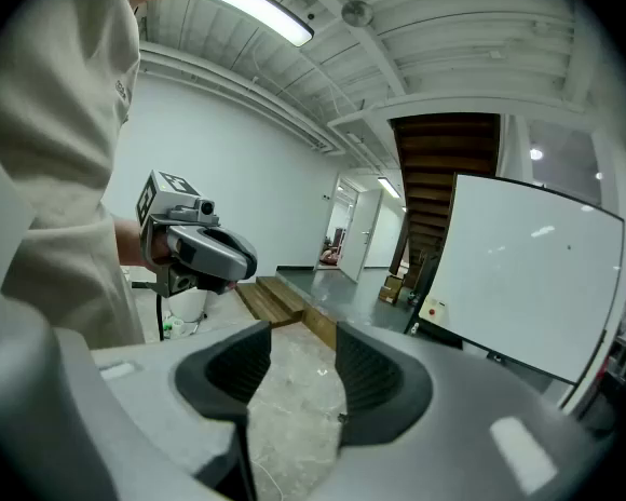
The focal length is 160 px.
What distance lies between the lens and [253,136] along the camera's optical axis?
185.3cm

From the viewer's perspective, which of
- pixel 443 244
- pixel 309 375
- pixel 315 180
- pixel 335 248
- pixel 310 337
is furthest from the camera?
pixel 335 248

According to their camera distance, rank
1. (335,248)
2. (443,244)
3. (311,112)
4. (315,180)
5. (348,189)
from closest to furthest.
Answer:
(443,244) < (311,112) < (315,180) < (348,189) < (335,248)

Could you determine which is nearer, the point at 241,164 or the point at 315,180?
the point at 241,164

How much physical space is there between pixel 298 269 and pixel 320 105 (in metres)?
2.69

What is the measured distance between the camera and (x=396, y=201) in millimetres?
4590

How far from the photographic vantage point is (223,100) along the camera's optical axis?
144.7 cm

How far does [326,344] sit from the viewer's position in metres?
1.66

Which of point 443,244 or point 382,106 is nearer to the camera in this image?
point 443,244

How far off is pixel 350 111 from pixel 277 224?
6.399ft

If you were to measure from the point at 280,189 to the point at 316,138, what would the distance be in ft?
3.27

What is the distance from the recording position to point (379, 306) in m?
2.32

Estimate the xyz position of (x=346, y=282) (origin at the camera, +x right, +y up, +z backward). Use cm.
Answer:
(65.2, -61.1, -308.2)

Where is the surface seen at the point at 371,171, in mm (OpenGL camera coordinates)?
(1251, 1650, -3119)

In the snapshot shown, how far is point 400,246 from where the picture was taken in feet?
9.70

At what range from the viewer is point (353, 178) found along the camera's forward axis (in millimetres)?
3426

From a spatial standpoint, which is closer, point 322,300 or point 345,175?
point 322,300

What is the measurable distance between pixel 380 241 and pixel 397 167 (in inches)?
85.89

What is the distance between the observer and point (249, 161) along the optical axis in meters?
1.93

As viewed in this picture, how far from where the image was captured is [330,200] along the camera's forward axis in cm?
312.7

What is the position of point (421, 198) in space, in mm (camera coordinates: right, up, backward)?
(1739, 814, -2283)

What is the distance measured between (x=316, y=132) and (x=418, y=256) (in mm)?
3044

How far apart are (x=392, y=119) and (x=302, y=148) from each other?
1.42 m
